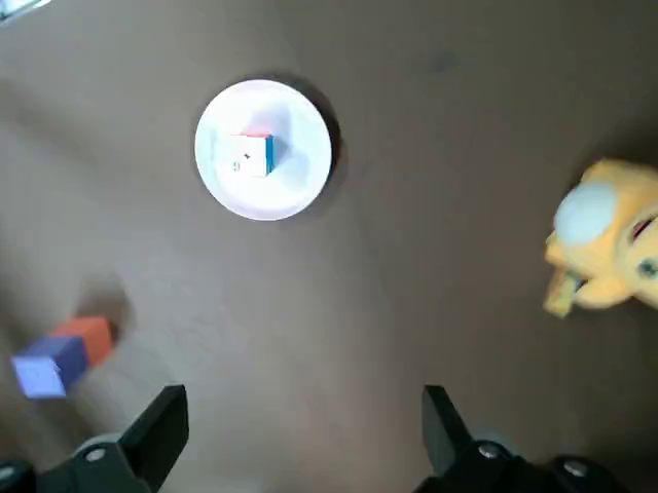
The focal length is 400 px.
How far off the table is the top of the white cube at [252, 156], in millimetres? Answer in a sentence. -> Its top is 48 mm up.
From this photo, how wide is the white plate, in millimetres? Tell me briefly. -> Just about 181 mm.
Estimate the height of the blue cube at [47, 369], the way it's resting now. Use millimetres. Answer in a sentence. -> It's 116 mm tall.
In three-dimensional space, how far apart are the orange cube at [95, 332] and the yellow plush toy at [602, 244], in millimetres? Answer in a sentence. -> They're about 707 mm apart.
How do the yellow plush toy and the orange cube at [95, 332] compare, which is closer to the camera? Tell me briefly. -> The yellow plush toy, I think.
